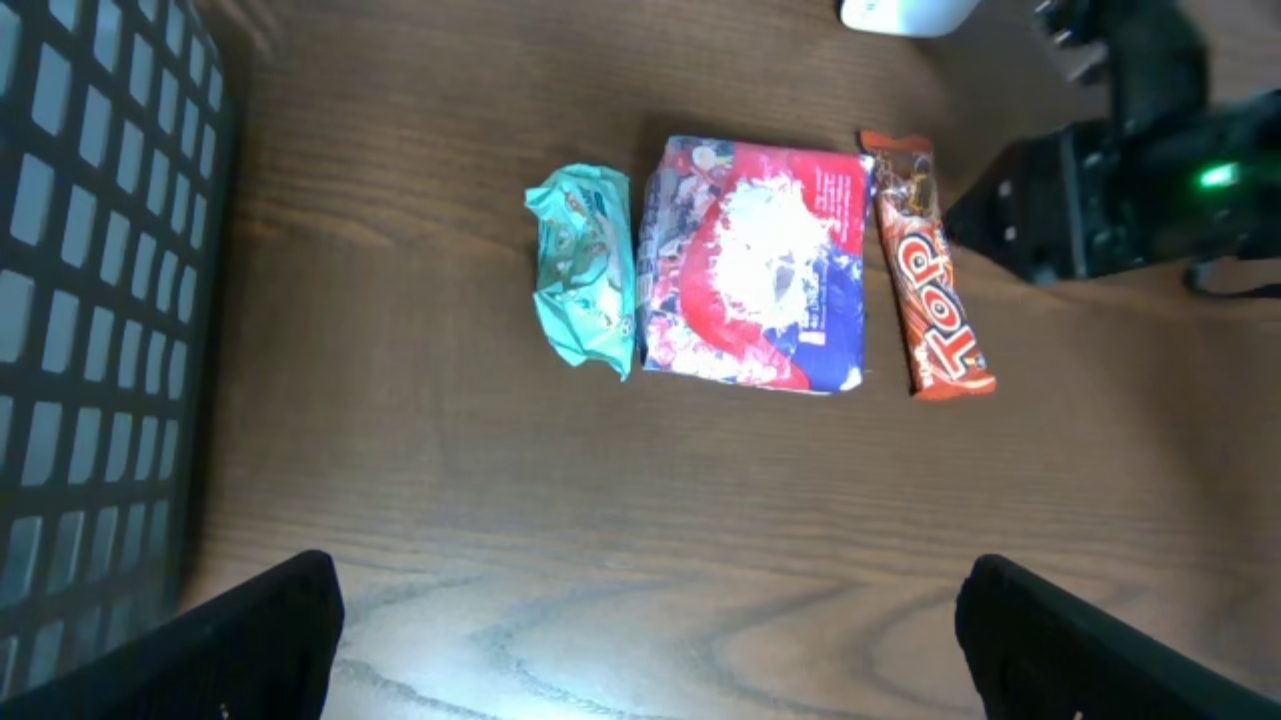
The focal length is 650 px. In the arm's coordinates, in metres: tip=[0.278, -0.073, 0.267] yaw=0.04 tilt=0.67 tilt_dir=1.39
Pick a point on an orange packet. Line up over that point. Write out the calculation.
Orange packet: at (949, 363)
Going straight down, the gripper lands at: (555, 512)
Error right in the picture: about 0.232 m
Error up in the picture: about 0.092 m
Picture right, in the arm's axes = (cos(yaw), sin(yaw)) = (cos(0.04), sin(0.04)) = (0.999, 0.040)
Picture up, in the arm's axes = (-sin(yaw), cos(yaw)) = (-0.040, 0.999)
Move = error right * picture right + error up * picture up = 0.232 * (0.999, 0.040) + 0.092 * (-0.040, 0.999) = (0.228, 0.101) m
New position = tip + move = (0.278, -0.073) + (0.228, 0.101) = (0.506, 0.028) m
Length of the move = sqrt(0.228^2 + 0.101^2) = 0.249 m
Lined up before moving (within 0.02 m)? 0.249 >= 0.02, so no
